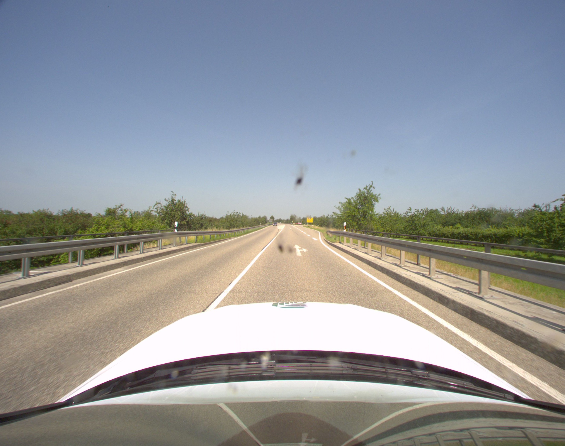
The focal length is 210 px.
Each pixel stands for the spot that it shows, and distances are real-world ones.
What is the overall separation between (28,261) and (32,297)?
5.07 ft

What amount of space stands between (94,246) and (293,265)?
6.44 m

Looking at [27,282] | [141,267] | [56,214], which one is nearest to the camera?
[27,282]

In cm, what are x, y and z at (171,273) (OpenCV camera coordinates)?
(-344, 152, 631)

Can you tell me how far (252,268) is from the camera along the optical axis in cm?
692

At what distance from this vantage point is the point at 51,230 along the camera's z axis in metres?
24.3

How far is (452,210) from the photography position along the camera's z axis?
6155 centimetres

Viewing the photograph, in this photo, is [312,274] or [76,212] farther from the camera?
[76,212]

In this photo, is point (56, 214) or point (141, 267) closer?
point (141, 267)

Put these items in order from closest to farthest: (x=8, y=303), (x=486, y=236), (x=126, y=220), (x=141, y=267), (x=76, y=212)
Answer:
(x=8, y=303) → (x=141, y=267) → (x=126, y=220) → (x=76, y=212) → (x=486, y=236)

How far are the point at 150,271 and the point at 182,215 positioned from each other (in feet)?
78.4

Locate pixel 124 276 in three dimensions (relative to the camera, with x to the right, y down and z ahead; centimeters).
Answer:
(-463, 155, 603)

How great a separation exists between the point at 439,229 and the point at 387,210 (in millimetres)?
10089

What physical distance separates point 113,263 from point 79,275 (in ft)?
3.94

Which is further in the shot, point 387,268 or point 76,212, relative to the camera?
point 76,212

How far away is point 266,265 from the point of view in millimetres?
7327

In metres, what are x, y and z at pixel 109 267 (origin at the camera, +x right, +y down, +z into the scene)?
(-5.64, 1.44, 6.74)

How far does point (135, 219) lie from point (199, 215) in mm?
16021

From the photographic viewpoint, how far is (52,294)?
14.9ft

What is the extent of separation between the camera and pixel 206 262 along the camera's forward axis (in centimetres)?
802

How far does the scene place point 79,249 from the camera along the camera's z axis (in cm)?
628

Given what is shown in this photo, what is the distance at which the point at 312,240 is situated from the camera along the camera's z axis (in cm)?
1717

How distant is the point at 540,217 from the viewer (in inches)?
812
